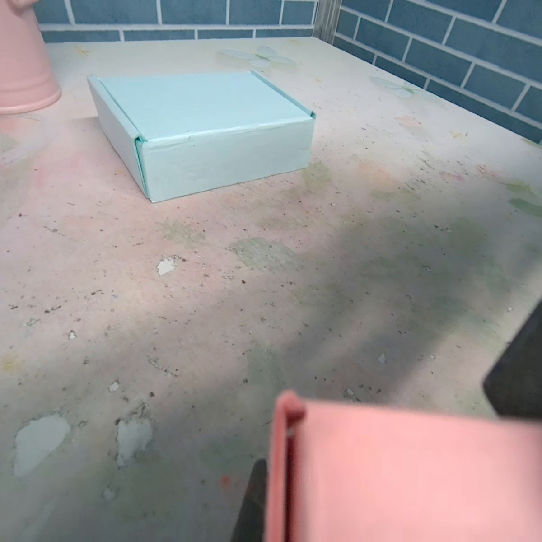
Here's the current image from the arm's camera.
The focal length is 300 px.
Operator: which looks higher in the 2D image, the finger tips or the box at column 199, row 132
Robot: The box at column 199, row 132.
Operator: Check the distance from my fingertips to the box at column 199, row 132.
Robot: 20.4 centimeters.
